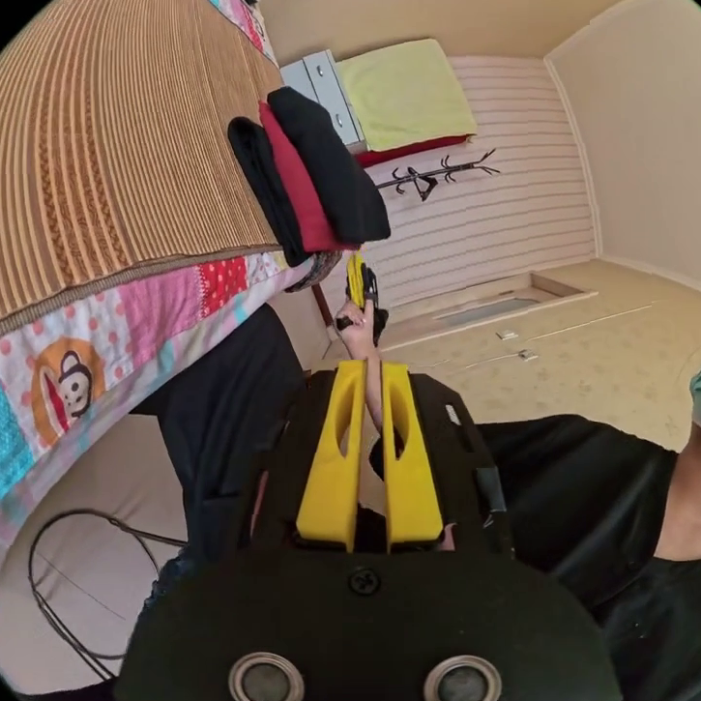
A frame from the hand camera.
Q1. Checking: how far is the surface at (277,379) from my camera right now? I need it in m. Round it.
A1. Somewhere near 0.51 m.

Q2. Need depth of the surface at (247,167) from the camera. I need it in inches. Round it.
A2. Roughly 22 in.

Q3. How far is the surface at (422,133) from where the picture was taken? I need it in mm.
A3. I'd estimate 2182 mm.

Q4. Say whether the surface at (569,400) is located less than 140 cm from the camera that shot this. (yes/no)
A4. yes

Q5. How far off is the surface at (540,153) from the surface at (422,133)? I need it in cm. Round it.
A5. Estimated: 158 cm.

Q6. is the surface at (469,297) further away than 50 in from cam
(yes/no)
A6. yes

